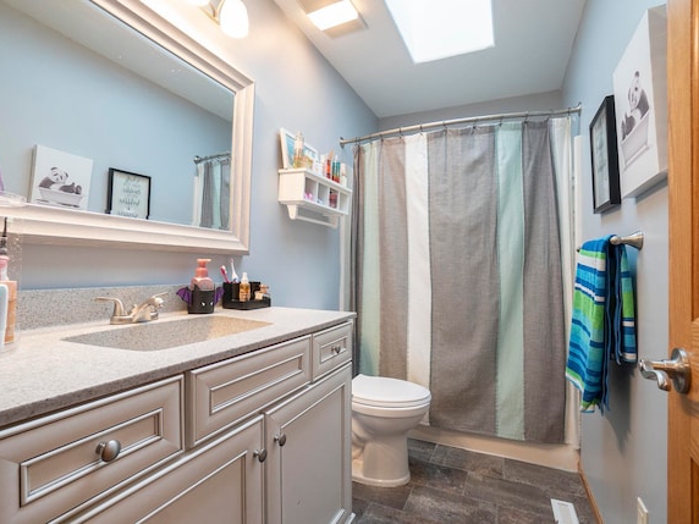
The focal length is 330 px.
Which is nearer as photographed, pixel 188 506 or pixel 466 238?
pixel 188 506

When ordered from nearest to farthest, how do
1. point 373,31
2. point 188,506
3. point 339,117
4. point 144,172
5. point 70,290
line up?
point 188,506, point 70,290, point 144,172, point 373,31, point 339,117

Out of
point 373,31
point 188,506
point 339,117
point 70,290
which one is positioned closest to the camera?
point 188,506

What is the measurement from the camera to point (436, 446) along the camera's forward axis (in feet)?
6.75

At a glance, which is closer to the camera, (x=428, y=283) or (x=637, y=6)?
(x=637, y=6)

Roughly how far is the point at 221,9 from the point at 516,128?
1619mm

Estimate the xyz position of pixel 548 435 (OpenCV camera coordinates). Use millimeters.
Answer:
(1117, 973, 1813)

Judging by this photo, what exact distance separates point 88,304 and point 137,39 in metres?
0.87

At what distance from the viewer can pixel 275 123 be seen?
1.72m

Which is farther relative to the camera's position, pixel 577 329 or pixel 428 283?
pixel 428 283

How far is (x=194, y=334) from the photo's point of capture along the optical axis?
1.17 metres

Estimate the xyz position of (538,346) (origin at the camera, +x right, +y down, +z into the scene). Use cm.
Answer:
(108, 48, 184)

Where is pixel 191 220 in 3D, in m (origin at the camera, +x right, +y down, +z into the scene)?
(-0.60, -0.16, 1.31)

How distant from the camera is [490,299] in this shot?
1946 mm

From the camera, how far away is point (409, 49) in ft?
6.61

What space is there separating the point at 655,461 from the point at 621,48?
1333mm

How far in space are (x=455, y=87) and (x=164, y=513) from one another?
2702 millimetres

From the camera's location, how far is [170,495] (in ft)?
2.09

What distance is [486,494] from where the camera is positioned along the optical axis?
5.28 ft

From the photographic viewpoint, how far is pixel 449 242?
6.72ft

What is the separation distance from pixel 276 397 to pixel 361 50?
6.64ft

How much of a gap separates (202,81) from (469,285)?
1701mm

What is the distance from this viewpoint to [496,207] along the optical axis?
1.95m
